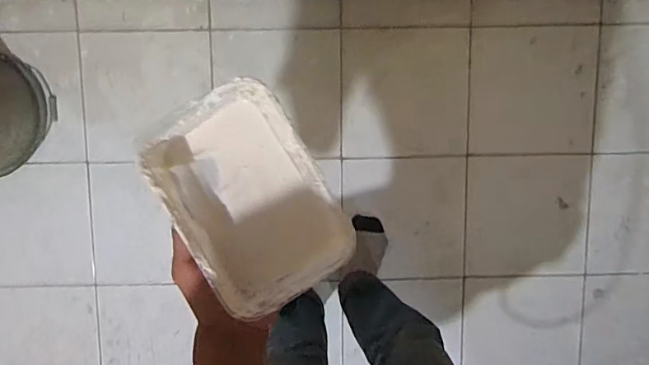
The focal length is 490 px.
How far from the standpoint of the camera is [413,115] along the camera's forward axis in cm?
119.9

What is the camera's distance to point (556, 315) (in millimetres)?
1311

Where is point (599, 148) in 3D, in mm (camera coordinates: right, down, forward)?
(674, -84, 1248)

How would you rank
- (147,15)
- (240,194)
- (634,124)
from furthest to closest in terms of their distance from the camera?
1. (634,124)
2. (147,15)
3. (240,194)

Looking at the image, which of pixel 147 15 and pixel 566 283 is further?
pixel 566 283

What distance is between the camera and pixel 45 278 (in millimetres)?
1163

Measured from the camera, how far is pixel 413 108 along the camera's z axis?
119.5 cm

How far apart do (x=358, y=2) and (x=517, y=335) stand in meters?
0.931

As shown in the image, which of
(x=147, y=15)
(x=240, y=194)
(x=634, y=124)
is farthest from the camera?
(x=634, y=124)

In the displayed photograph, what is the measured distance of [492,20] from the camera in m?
1.162

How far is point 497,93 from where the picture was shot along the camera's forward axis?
1198 millimetres

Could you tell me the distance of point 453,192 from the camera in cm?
124.1

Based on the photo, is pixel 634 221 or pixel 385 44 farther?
pixel 634 221

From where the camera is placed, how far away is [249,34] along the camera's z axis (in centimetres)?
110.9

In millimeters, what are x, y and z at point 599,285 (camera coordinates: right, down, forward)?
(694, 259, 1292)

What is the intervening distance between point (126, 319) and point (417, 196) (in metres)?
0.784

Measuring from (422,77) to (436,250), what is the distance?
425 millimetres

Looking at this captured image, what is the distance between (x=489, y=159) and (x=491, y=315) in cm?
39.9

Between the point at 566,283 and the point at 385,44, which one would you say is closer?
the point at 385,44

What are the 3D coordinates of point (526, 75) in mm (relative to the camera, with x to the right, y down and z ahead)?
(477, -254, 1191)

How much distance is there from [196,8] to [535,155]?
87.7 cm

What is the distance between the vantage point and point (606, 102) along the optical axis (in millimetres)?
1221

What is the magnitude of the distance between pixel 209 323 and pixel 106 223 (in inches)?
33.43
